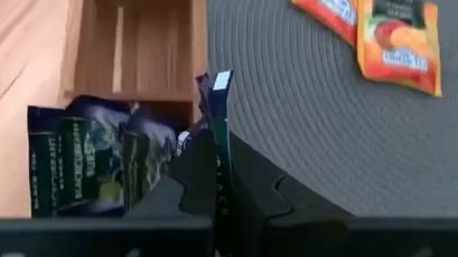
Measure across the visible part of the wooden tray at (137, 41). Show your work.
True size ≈ 7.7 cm
Edges: (68, 24), (207, 38)
Apparent size = √((207 - 68)² + (38 - 24)²) = 140 px
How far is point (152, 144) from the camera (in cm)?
18.5
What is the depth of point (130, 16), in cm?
25.0
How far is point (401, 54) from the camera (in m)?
0.257
